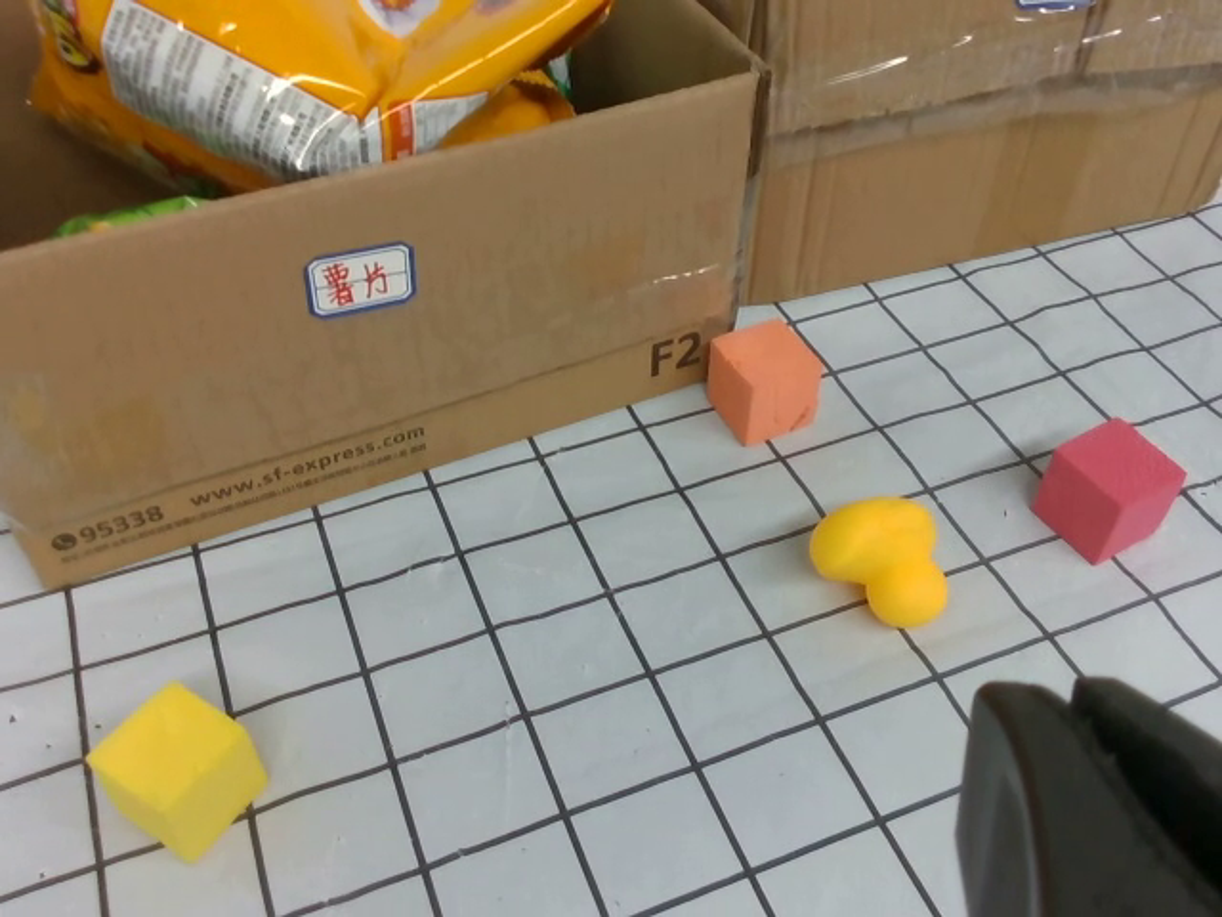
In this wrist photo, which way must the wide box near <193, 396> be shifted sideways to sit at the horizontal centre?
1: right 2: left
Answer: 1: right
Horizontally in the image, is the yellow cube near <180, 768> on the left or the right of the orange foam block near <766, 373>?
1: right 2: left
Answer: 2: left
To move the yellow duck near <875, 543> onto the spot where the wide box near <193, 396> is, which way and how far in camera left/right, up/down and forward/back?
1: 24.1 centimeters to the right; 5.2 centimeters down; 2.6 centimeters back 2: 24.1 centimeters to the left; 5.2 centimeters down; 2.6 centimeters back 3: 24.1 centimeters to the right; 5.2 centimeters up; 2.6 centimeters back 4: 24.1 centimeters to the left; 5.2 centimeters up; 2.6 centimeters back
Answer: 4: 24.1 centimeters to the left; 5.2 centimeters up; 2.6 centimeters back
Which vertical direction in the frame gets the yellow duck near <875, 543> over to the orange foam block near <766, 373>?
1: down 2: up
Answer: 2: up
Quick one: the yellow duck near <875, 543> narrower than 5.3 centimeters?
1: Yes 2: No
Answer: 1: Yes
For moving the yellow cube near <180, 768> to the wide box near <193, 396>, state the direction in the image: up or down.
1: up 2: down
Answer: 1: up
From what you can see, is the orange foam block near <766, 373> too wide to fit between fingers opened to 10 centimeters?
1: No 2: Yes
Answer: 1: No
